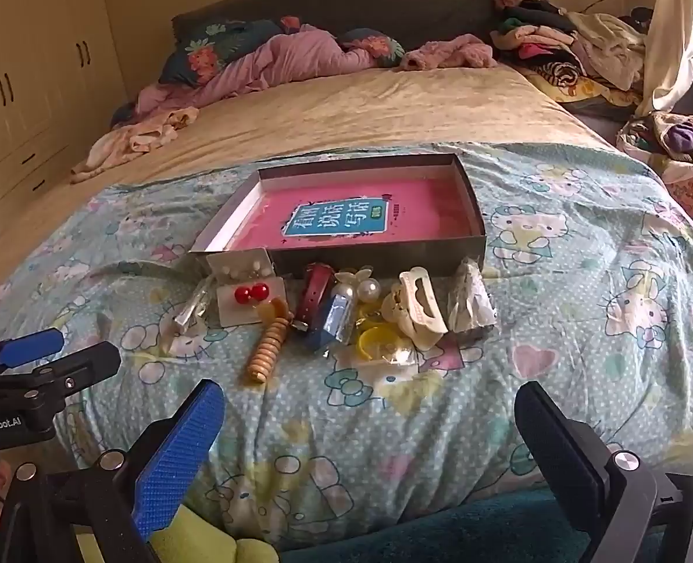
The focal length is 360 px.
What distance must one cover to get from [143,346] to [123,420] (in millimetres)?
82

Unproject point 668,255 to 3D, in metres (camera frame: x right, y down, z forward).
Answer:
(0.376, -0.032, 0.291)

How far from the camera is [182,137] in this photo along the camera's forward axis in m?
1.029

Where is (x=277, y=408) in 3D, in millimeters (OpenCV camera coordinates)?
(-54, 98, 260)

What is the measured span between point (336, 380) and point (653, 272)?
0.348 meters

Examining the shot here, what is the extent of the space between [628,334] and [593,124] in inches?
63.55

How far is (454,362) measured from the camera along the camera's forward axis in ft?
0.863

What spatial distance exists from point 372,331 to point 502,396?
117 mm

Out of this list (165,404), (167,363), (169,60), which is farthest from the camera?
(169,60)

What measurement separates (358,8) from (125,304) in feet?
6.825

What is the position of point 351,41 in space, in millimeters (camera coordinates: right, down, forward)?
(4, -1143, 1424)

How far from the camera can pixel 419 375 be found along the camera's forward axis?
26.1 cm

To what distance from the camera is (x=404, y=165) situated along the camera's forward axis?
494 mm

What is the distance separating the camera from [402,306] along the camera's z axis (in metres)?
0.288

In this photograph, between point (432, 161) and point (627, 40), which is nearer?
point (432, 161)

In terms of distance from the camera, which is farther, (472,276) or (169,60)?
(169,60)

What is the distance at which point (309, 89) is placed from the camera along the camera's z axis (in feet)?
4.052

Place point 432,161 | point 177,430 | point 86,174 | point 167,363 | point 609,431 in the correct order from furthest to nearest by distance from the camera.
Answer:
point 86,174 → point 432,161 → point 167,363 → point 609,431 → point 177,430

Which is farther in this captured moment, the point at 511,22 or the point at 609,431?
the point at 511,22

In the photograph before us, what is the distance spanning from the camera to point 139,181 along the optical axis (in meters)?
0.754

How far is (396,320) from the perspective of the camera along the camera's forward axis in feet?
0.953

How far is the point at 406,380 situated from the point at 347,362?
0.053 meters

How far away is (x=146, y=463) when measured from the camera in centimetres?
7.3
